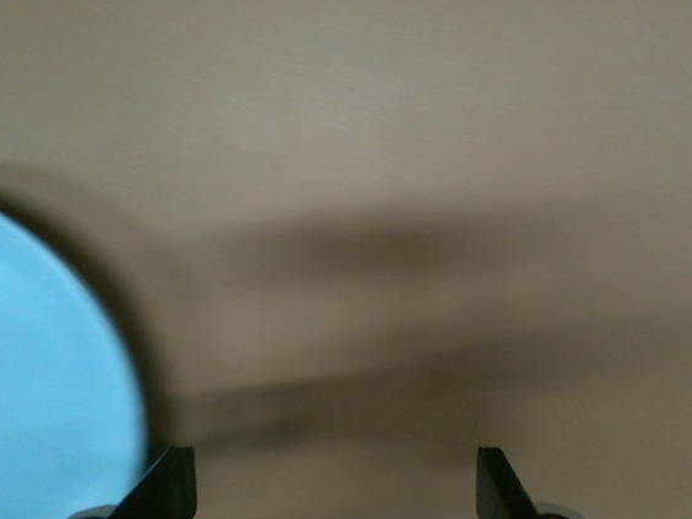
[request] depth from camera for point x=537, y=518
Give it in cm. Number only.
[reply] 10.4
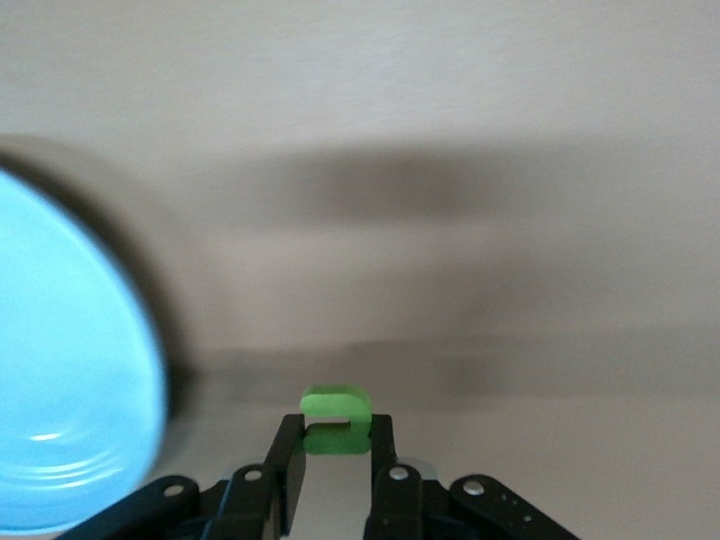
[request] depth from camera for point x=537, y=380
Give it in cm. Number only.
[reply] 19.8
